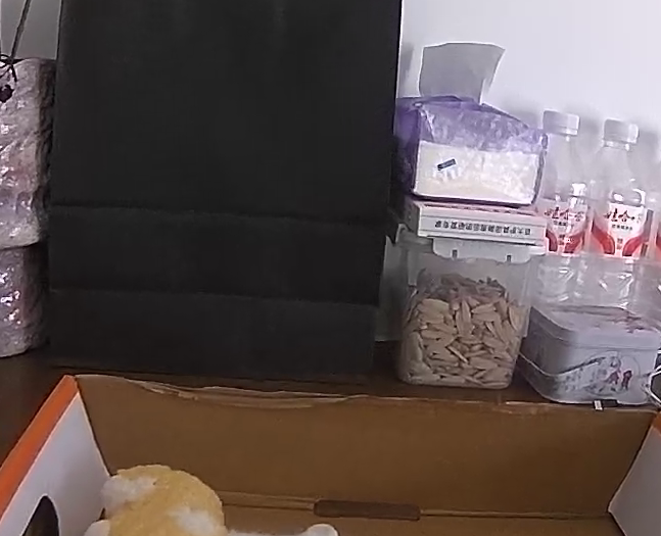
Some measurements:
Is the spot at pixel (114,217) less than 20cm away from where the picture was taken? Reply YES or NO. NO
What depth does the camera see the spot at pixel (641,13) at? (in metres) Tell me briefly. In this image, the depth of the spot at pixel (641,13) is roughly 0.664m.
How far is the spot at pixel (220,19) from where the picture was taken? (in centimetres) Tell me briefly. The z-distance from the camera to the spot at pixel (220,19) is 54.0cm.
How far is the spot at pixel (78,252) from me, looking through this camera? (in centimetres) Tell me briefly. The camera is separated from the spot at pixel (78,252) by 56.3cm.
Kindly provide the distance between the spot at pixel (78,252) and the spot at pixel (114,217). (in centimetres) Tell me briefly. As the crow flies, the spot at pixel (78,252) to the spot at pixel (114,217) is 4.0cm.
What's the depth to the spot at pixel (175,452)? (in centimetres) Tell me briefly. The depth of the spot at pixel (175,452) is 39.1cm.
